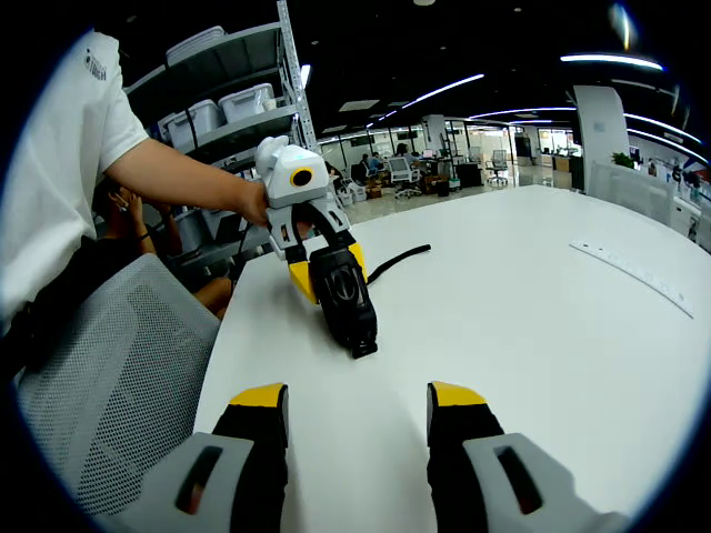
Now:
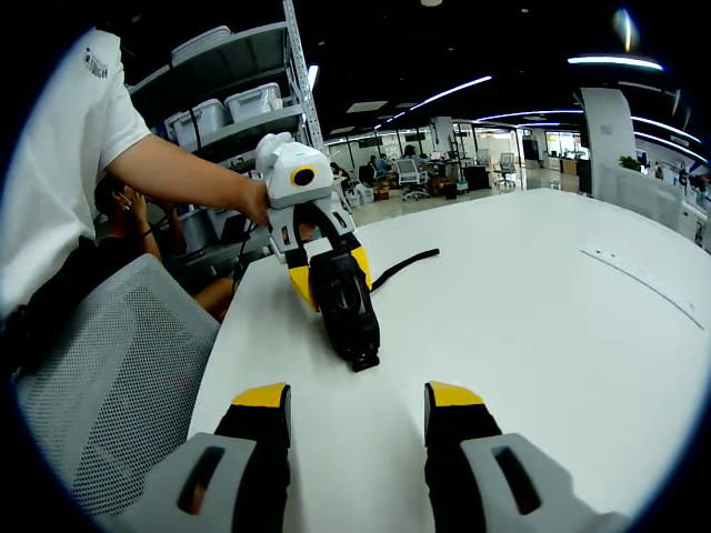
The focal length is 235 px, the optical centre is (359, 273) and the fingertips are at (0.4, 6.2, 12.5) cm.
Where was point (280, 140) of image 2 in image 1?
[279, 143]
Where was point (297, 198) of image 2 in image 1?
[295, 198]
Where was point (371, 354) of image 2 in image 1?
[369, 341]
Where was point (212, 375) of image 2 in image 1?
[215, 371]
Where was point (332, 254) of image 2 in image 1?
[331, 249]
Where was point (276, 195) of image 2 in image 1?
[275, 196]
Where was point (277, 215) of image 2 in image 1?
[276, 214]
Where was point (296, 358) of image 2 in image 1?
[295, 350]
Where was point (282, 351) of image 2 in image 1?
[282, 344]
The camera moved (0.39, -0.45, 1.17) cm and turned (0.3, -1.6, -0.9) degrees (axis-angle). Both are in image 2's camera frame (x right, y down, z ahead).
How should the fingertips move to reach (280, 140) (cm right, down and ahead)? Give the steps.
Match in image 1: (279, 143)
Lens distortion: too large to triangulate
Depth: about 23.0 cm
Right of the camera: about -9.2 cm
Down from the camera: about -15.5 cm
Offset = (right, down, depth) - fingertips = (-9.2, -15.5, 23.0) - (0.4, 6.2, 12.5) = (-9.6, -21.7, 10.5) cm
Between the fingers? no
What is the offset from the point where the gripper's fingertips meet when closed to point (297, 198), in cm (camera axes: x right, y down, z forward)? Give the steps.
Match in image 1: (295, 198)
Lens distortion: small
Without the rotation = (295, 198) rotated by (-0.3, 1.6, 0.9) degrees = (303, 199)
Disparity in x = 303 - 297 = 6 px, too small to triangulate
Depth: about 25.9 cm
Right of the camera: about -7.3 cm
Down from the camera: about -8.9 cm
Offset = (right, down, depth) - fingertips = (-7.3, -8.9, 25.9) - (0.4, 6.2, 12.5) = (-7.7, -15.1, 13.4) cm
Between the fingers? no
